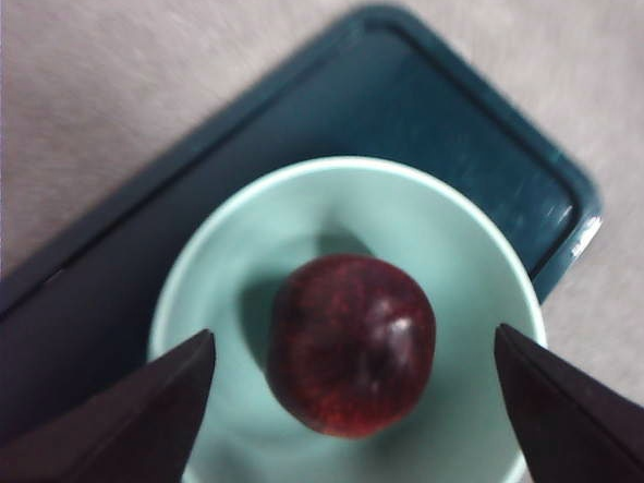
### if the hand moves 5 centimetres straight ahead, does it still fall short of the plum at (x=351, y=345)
No.

